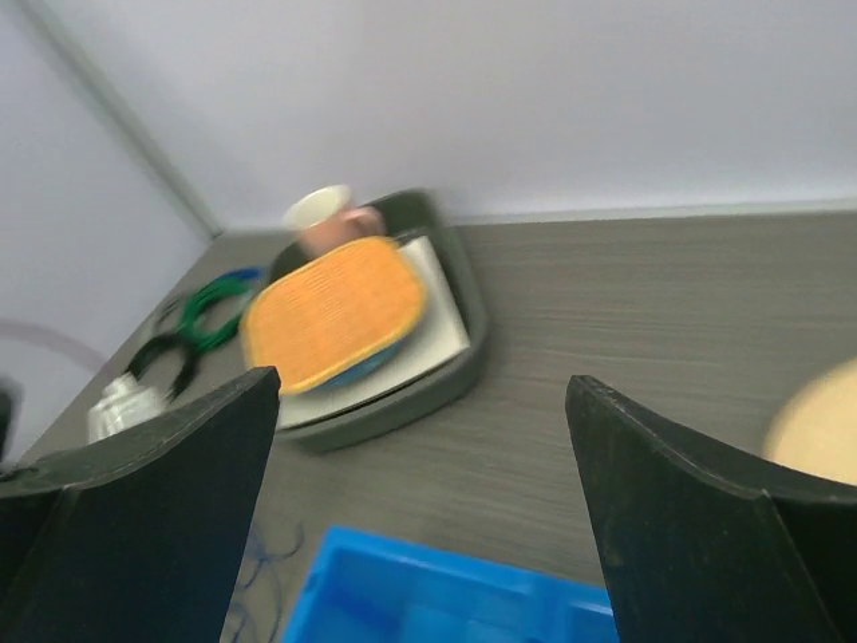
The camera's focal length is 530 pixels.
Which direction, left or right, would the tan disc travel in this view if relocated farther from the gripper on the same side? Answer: right
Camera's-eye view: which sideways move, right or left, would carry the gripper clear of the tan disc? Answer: left
